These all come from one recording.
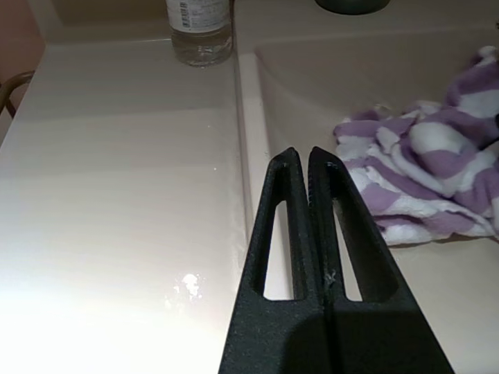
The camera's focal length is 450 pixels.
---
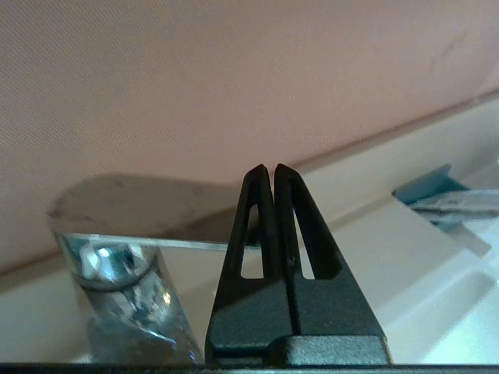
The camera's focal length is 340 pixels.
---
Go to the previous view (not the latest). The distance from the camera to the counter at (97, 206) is 35.2 centimeters.
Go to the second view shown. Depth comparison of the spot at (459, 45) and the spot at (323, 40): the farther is the spot at (459, 45).
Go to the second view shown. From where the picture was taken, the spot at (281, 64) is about 22.3 centimeters away.
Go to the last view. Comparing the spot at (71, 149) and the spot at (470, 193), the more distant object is the spot at (470, 193).
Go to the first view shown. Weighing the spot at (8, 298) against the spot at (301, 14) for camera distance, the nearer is the spot at (8, 298).
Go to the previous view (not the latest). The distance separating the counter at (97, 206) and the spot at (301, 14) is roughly 26.6 centimeters.
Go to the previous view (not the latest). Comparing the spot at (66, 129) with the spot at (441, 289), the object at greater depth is the spot at (66, 129).
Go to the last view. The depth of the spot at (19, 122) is 16.1 centimeters.
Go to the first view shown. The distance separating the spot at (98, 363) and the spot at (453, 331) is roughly 25.1 centimeters.
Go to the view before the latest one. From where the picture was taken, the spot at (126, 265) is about 31.4 centimeters away.
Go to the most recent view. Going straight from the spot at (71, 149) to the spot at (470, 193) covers 41.7 centimeters.
